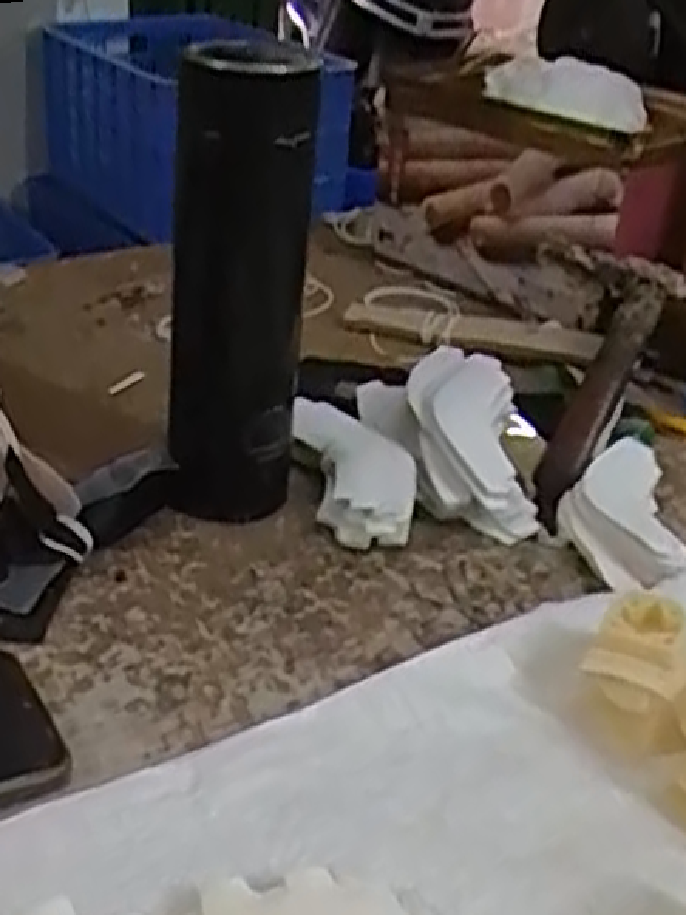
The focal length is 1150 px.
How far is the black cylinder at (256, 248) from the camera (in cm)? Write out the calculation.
Opposite edges: (253, 39), (225, 521)
Physical size ≈ 23.9 cm
Apparent size = √((253 - 225)² + (521 - 39)²) = 483 px
Depth = focal length · physical size / apparent size = 1150 · 23.9 / 483 = 56.9 cm
